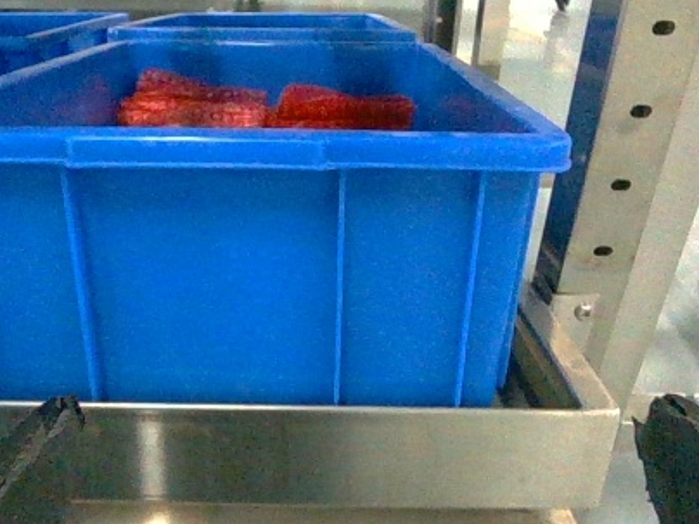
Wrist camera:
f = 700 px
**Question:** How far from the camera would you say the rail at (246, 452) is, in centimeters?
**Answer:** Depth: 37.9 cm.

**Question:** From the camera, how far is the spot at pixel (106, 369), in centimeters?
**Answer:** Depth: 37.5 cm.

**Question:** Distance from camera to the spot at pixel (518, 182): does it exceed 70 cm?
**Answer:** No

**Question:** How much is the distance from the spot at pixel (106, 369) to the rail at (246, 452), in centimeters?
**Answer:** They're about 9.0 cm apart.

**Question:** Not the pixel distance, the real one: how far is the spot at pixel (488, 514) from the spot at pixel (518, 182), in centimeters?
**Answer:** Just about 21.2 cm.

**Question:** Is the spot at pixel (488, 514) nearer to the point the photo was taken from than the spot at pixel (391, 127)?
**Answer:** Yes

**Question:** The spot at pixel (263, 101) — depth, in centimeters?
**Answer:** It's roughly 74.9 cm from the lens.

**Question:** What depth does the camera see the spot at pixel (308, 199) at, in centimeters?
**Answer:** It's 33.4 cm away.

